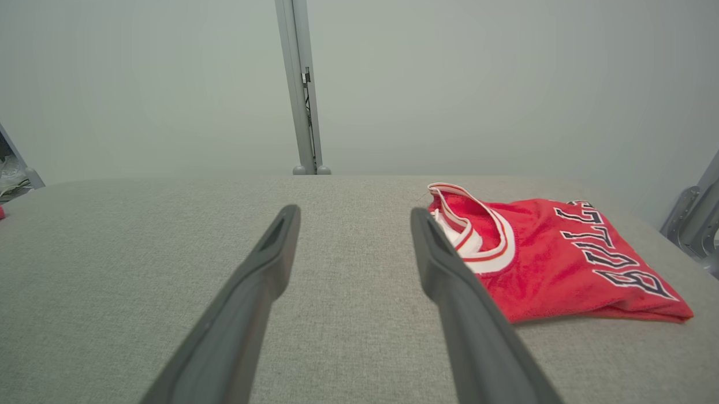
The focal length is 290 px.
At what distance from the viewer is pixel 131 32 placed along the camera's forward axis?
0.64 meters

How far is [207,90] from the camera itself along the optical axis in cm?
70.3

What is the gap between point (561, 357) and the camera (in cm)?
20.7

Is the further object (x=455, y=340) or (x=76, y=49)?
(x=76, y=49)

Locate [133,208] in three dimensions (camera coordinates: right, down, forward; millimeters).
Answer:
(-332, 10, 403)

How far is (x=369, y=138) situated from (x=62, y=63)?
0.84 metres

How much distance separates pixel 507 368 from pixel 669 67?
0.87 metres

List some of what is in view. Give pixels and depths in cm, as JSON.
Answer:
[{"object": "jersey", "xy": [557, 265], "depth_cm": 24.9}]

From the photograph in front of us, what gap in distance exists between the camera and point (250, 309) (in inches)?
2.61

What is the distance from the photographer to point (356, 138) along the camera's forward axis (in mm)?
734

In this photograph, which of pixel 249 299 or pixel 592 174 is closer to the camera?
pixel 249 299

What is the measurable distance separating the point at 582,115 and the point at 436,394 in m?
0.73

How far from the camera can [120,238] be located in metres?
0.34

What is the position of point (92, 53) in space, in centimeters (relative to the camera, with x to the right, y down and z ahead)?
(-68.2, -38.0, 67.6)

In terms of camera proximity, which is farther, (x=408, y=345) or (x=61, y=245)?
(x=61, y=245)

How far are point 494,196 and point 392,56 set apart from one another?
0.40m

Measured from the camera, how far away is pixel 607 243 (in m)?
0.28

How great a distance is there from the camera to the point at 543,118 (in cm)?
65.5
